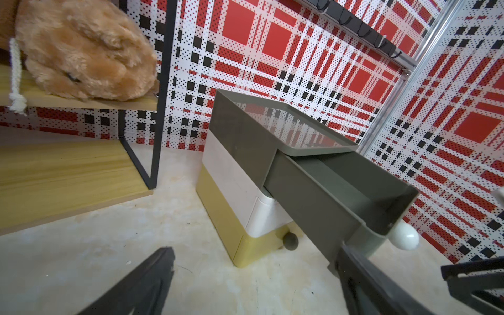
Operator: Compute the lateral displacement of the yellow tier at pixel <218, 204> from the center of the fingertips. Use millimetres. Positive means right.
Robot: -67
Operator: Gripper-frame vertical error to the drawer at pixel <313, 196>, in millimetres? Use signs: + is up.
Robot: -28
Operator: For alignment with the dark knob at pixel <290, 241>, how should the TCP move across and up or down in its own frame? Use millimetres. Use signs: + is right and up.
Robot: (65, -186)
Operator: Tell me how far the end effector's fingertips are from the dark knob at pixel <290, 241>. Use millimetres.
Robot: 252
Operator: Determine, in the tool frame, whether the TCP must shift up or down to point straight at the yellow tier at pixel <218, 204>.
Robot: down
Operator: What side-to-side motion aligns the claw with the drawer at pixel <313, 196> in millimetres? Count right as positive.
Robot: 60
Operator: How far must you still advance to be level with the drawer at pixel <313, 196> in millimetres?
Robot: 81
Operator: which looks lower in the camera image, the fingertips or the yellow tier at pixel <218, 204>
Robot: The fingertips.
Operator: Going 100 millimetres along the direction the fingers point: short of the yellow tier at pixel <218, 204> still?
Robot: Yes.
